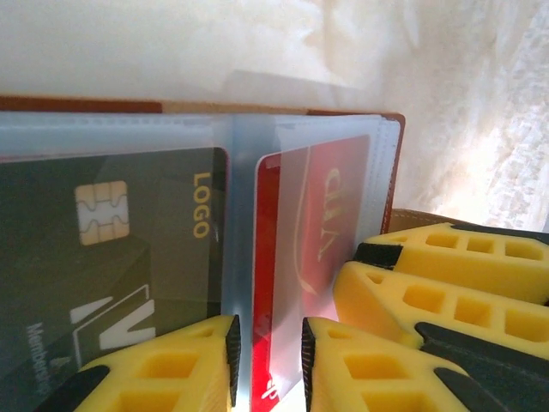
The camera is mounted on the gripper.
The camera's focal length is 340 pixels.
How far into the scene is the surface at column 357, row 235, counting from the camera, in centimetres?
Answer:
About 12.4 centimetres
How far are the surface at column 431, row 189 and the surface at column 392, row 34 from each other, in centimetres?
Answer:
About 9.1 centimetres
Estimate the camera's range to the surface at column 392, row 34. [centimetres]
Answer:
About 11.8 centimetres
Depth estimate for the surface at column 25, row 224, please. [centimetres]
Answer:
About 5.2 centimetres
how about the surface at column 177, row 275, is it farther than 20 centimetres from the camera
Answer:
No
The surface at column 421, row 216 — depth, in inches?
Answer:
About 6.0 inches
